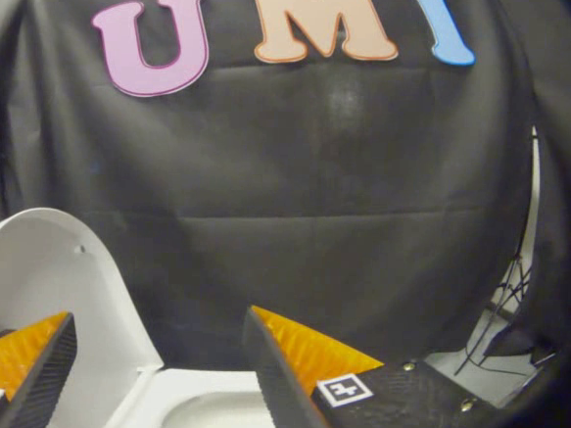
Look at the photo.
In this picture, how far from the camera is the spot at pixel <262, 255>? 29.0 inches
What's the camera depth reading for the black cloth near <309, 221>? 28.6 inches
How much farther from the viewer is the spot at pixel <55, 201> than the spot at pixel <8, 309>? 15.8 inches
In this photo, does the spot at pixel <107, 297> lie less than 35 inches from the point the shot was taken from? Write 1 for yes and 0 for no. 1
